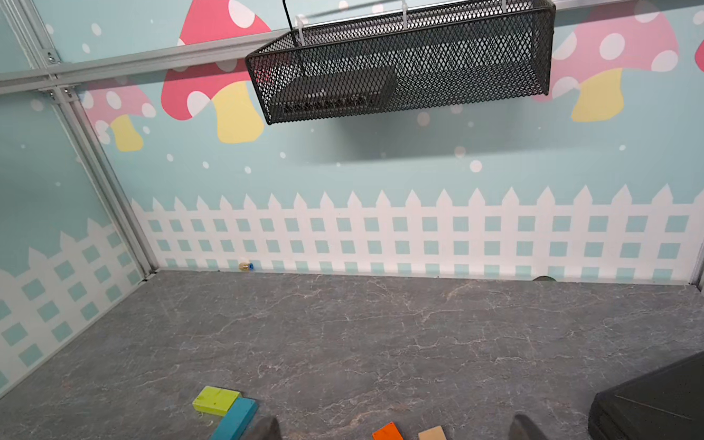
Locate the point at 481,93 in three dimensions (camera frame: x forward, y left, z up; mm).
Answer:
(441, -166, 148)

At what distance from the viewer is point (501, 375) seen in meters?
0.468

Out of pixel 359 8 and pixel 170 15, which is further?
pixel 170 15

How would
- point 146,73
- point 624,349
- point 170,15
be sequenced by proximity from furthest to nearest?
point 146,73, point 170,15, point 624,349

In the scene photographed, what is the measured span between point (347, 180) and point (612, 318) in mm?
526

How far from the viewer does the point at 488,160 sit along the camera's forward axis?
0.623 meters

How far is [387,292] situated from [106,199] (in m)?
0.679

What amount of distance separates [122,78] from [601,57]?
866 mm

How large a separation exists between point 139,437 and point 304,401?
223 millimetres

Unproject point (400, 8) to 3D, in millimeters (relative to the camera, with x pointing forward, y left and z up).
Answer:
(560, -78, 301)

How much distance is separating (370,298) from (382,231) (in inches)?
5.64

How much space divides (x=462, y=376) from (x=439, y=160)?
13.99 inches

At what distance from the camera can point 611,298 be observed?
563 millimetres

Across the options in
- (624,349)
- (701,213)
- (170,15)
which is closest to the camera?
(624,349)

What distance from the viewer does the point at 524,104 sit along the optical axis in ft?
1.863

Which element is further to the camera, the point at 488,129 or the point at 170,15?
the point at 170,15

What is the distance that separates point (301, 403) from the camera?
1.633 ft

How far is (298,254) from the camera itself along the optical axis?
839mm

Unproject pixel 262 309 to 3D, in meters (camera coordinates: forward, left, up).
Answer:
(0.711, 0.171, -0.164)

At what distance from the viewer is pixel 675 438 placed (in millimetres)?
298

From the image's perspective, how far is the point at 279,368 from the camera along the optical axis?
0.566 m

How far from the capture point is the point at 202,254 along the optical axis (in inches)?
36.48

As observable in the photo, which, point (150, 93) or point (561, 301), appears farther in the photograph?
point (150, 93)
